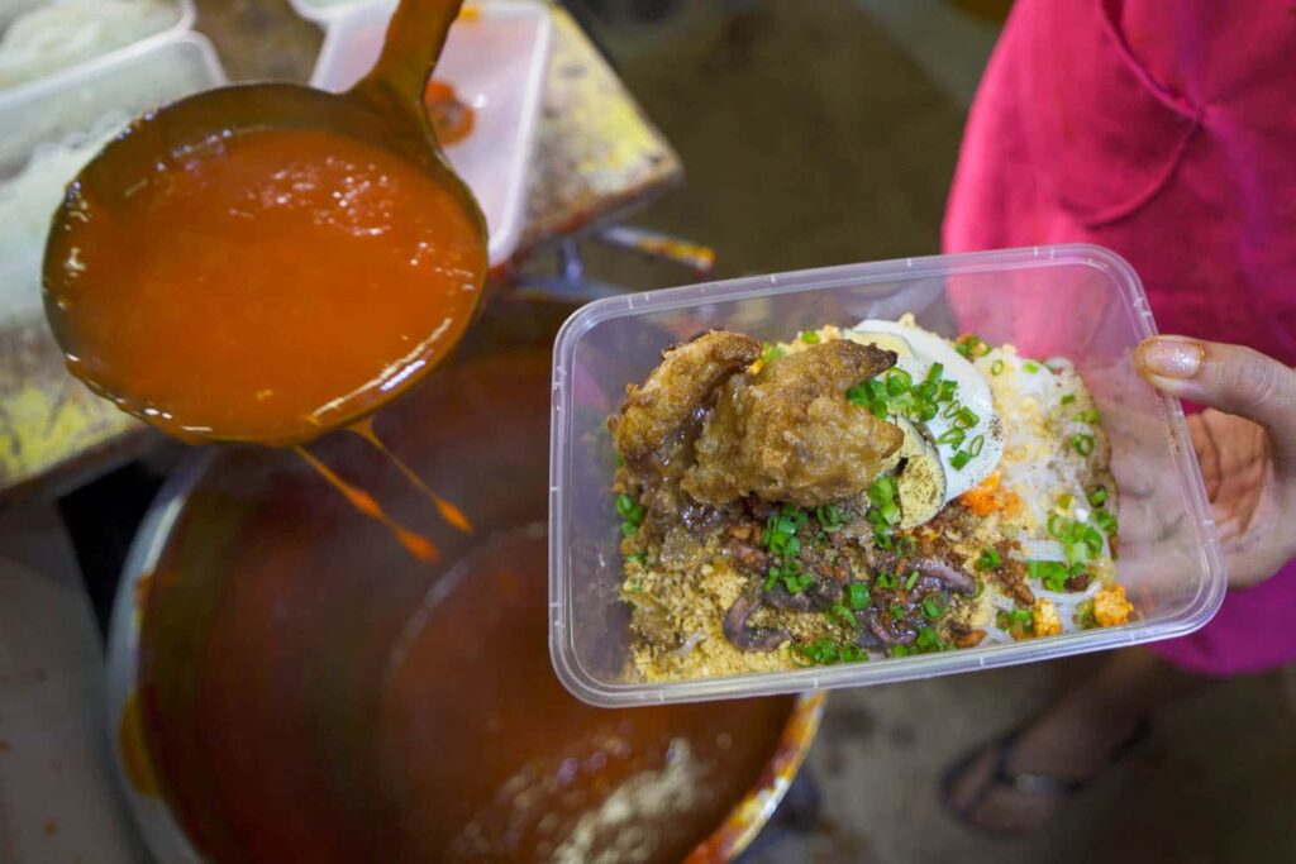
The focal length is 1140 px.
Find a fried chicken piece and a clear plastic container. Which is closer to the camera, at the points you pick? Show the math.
Fried chicken piece: pixel (795, 430), depth ~ 30.0 cm
Clear plastic container: pixel (949, 308), depth ~ 37.3 cm
Comparison: 30.0 < 37.3
Closer: fried chicken piece
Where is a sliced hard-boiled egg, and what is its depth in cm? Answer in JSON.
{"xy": [954, 416], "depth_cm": 33.3}
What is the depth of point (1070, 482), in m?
0.35
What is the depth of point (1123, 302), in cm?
35.7
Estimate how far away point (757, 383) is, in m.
0.31
